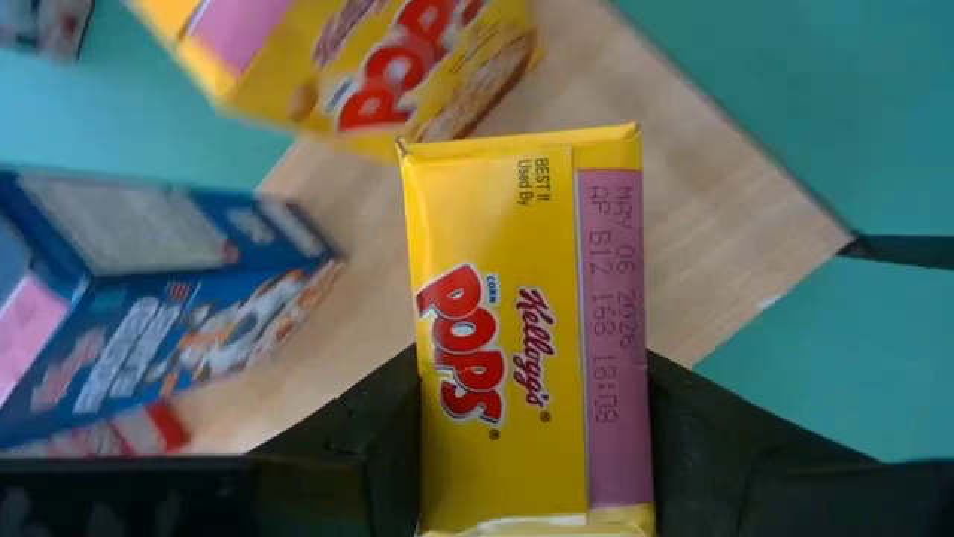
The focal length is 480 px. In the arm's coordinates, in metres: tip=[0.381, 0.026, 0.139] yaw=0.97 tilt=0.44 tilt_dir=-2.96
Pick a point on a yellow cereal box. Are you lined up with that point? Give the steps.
Yellow cereal box: at (525, 202)
Going straight down, the gripper lands at: (526, 357)
Error right in the image ≈ 0.007 m
Error up in the image ≈ 0.032 m
Image right, in the arm's axes = (cos(yaw), sin(yaw)) = (cos(0.97), sin(0.97)) = (0.565, 0.825)
Image up, in the arm's axes = (-sin(yaw), cos(yaw)) = (-0.825, 0.565)
Move = error right × image right + error up × image up = 0.007 × (0.565, 0.825) + 0.032 × (-0.825, 0.565) = (-0.022, 0.024) m
Target = tip + move = (0.381, 0.026) + (-0.022, 0.024) = (0.359, 0.050) m
Distance to move = √((-0.022)² + 0.024²) = 0.033 m
Lined up (within 0.02 m)? 0.033 ≥ 0.02, so no
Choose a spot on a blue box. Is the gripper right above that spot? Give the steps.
Blue box: at (164, 281)
Going straight down, the gripper lands at: (526, 357)
Error right in the image ≈ -0.102 m
Error up in the image ≈ 0.016 m
Image right, in the arm's axes = (cos(yaw), sin(yaw)) = (cos(0.97), sin(0.97)) = (0.565, 0.825)
Image up, in the arm's axes = (-sin(yaw), cos(yaw)) = (-0.825, 0.565)
Move = error right × image right + error up × image up = -0.102 × (0.565, 0.825) + 0.016 × (-0.825, 0.565) = (-0.071, -0.075) m
Target = tip + move = (0.381, 0.026) + (-0.071, -0.075) = (0.310, -0.049) m
Distance to move = √((-0.071)² + (-0.075)²) = 0.103 m
Lined up (within 0.02 m)? 0.103 ≥ 0.02, so no
